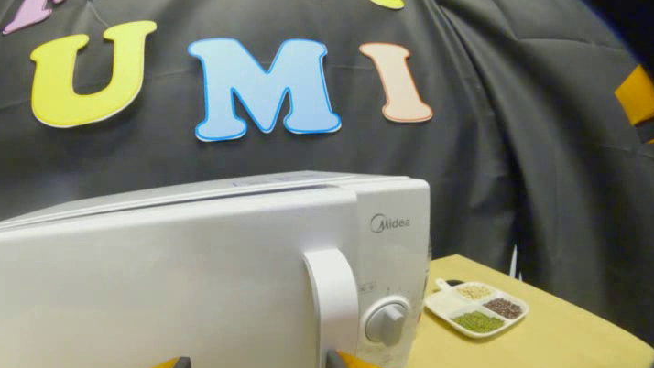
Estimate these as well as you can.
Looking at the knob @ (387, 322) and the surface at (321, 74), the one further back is the surface at (321, 74).
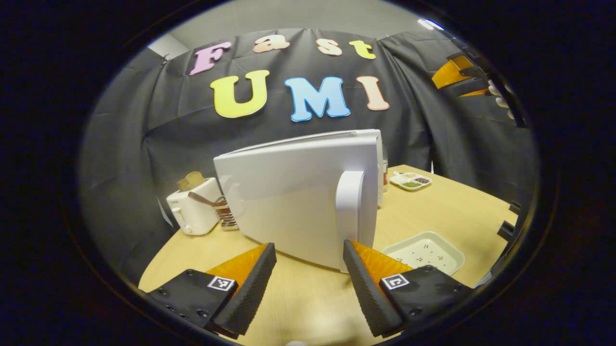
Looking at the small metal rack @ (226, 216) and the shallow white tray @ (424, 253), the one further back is the small metal rack.
